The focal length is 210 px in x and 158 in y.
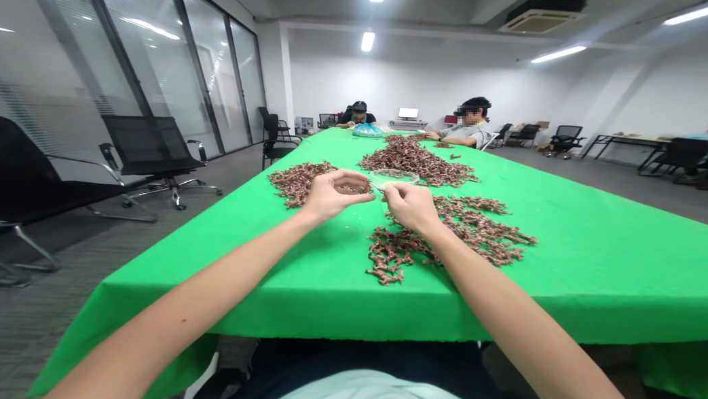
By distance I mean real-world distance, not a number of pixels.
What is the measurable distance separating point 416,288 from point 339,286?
0.11 metres

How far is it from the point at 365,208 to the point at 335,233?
14.6 centimetres

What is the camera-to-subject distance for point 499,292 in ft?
0.83

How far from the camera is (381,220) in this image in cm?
46.9

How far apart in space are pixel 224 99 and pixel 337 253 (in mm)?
7313

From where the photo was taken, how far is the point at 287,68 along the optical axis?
13.767ft

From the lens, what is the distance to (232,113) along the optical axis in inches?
222.48

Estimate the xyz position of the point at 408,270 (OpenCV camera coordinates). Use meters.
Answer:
(0.082, 0.142, 0.327)

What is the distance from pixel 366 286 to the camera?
11.74 inches

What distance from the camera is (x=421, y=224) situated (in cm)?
32.4

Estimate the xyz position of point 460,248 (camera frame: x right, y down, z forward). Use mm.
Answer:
(144, 88, 294)

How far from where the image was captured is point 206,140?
11.956ft

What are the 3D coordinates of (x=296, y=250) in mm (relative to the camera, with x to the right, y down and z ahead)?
(-93, 110, 351)

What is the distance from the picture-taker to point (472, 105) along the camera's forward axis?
1.82 metres

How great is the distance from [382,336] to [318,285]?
0.17 m

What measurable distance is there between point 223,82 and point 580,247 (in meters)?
7.50

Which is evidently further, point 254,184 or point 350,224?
point 254,184

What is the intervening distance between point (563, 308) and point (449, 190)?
437 mm

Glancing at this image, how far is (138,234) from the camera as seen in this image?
146.9 centimetres
